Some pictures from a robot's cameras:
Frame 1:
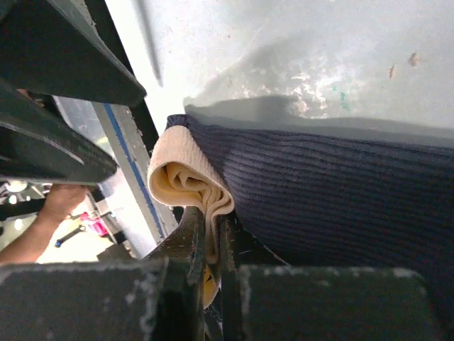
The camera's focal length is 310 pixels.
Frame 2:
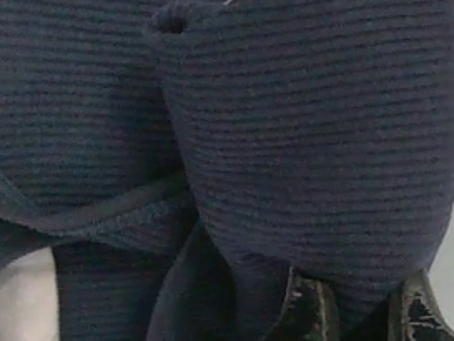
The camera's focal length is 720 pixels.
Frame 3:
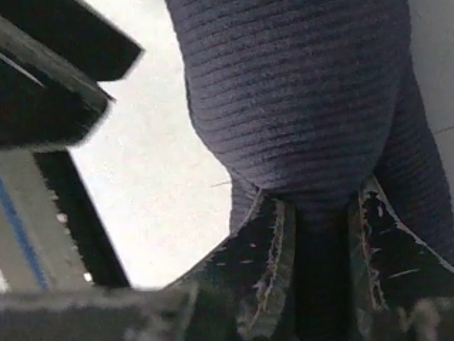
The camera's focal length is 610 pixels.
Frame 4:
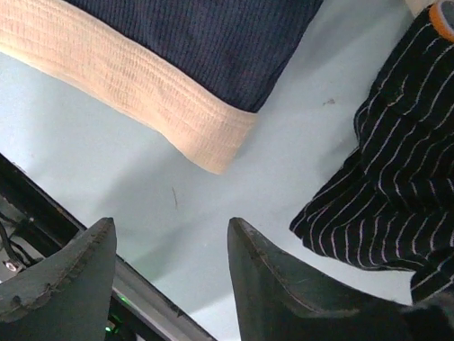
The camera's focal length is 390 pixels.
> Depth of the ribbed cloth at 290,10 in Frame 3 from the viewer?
Around 11.6 cm.
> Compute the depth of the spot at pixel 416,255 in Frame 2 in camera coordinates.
Maybe 11.9 cm.
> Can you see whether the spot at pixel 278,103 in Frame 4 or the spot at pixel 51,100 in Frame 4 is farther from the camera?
That would be the spot at pixel 51,100 in Frame 4.
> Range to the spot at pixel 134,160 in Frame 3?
It's 25.4 cm away.
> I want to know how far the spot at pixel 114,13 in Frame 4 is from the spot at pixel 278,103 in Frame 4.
7.7 cm or so.
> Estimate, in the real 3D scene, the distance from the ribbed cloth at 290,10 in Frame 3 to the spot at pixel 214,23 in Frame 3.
I'd say 1.6 cm.
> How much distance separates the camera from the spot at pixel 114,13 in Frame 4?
Around 15.7 cm.
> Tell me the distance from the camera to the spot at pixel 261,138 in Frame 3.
About 12.3 cm from the camera.
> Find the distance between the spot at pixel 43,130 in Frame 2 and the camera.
The camera is 13.9 cm from the spot at pixel 43,130 in Frame 2.
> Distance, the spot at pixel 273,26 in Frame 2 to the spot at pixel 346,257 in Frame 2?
roughly 4.0 cm
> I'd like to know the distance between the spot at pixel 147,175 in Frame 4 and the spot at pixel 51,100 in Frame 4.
About 6.5 cm apart.
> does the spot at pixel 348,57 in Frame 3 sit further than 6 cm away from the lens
Yes.
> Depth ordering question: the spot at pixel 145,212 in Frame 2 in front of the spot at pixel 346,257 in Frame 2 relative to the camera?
No.
